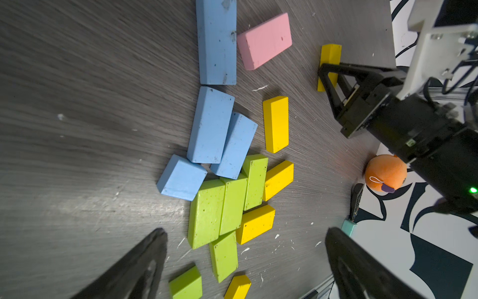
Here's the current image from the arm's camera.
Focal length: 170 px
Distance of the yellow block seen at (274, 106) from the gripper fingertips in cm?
13.8 cm.
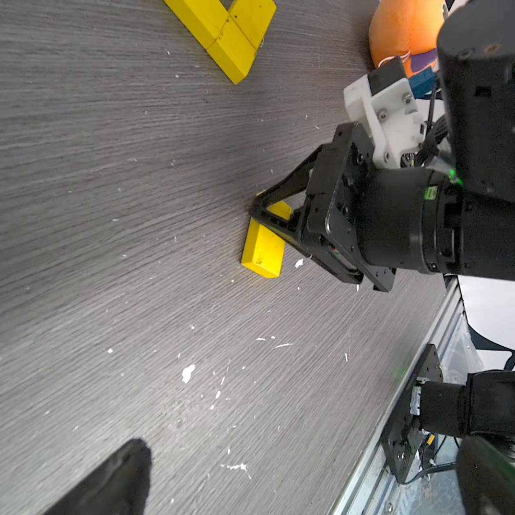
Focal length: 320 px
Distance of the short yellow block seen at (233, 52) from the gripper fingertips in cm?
26.4 cm.
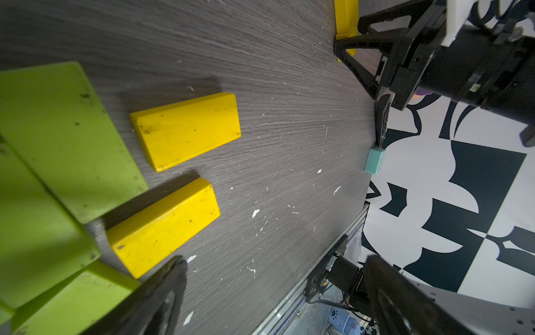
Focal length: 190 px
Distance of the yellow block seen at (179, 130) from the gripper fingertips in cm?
8.6 cm.
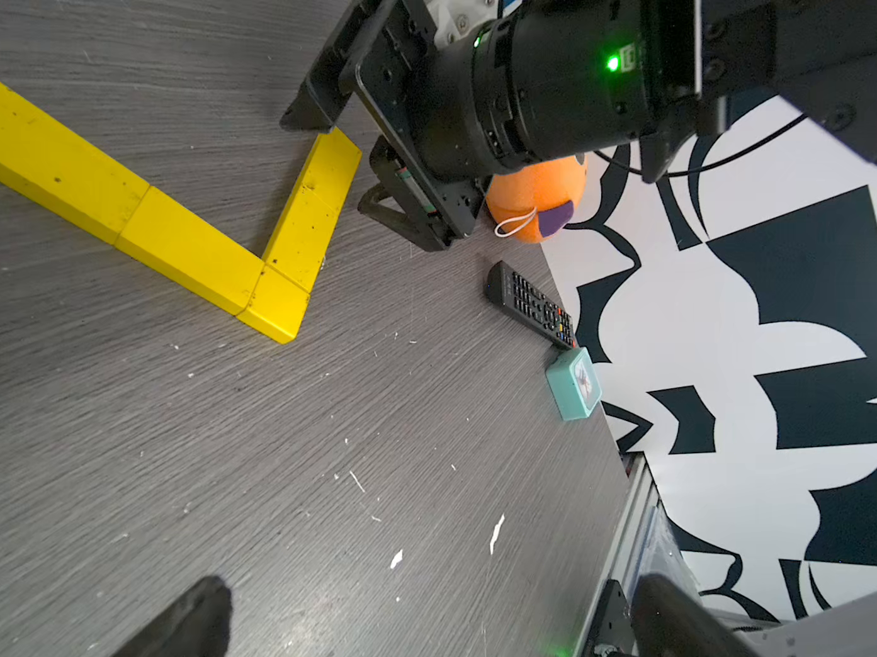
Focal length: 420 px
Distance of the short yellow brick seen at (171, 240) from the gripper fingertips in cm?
19.2 cm.
